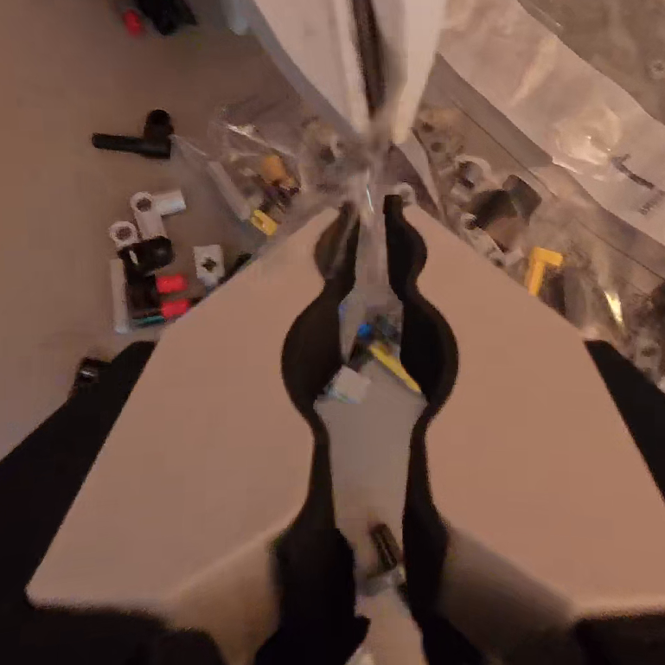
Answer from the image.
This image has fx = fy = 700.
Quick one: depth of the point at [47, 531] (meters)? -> 0.073 m
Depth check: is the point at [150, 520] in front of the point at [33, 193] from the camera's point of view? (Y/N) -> Y
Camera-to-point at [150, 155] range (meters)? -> 0.229 m
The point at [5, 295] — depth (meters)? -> 0.214 m
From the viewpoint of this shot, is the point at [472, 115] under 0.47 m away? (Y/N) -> Y
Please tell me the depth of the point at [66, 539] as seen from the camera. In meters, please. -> 0.072 m
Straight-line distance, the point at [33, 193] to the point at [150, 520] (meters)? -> 0.179 m
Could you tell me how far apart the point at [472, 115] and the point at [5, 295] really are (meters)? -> 0.168 m
